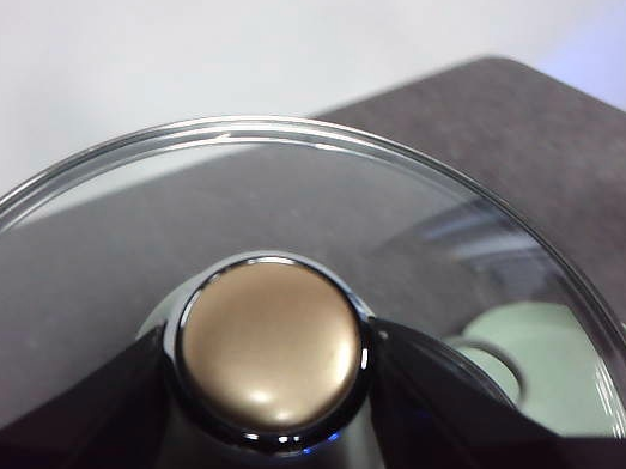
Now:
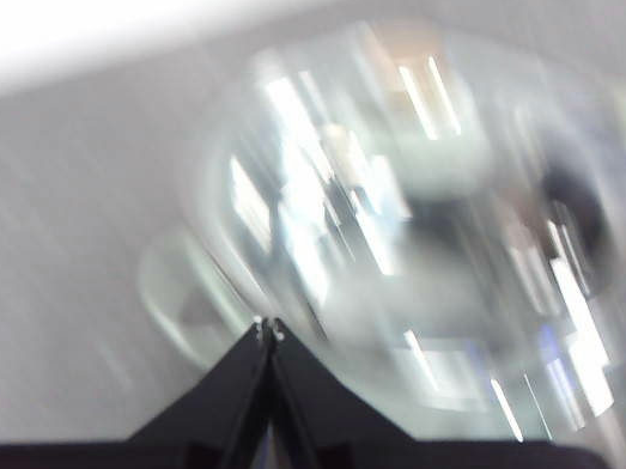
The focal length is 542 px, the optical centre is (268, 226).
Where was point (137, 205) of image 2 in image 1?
hidden
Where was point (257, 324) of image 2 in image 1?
on the gripper
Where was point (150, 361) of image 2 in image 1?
out of view
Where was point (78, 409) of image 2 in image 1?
out of view
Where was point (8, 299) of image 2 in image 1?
out of view
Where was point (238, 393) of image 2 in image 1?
on the gripper
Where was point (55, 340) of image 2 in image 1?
out of view
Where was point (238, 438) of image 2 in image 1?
on the gripper
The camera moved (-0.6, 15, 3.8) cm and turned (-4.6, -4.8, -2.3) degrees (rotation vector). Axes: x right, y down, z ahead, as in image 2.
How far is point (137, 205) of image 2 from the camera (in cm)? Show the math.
Match in image 1: hidden, so can't triangulate
Depth ~ 51.9 cm
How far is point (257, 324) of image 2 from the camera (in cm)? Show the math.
Match in image 1: it moves with the camera, so can't triangulate
Depth ~ 13.0 cm
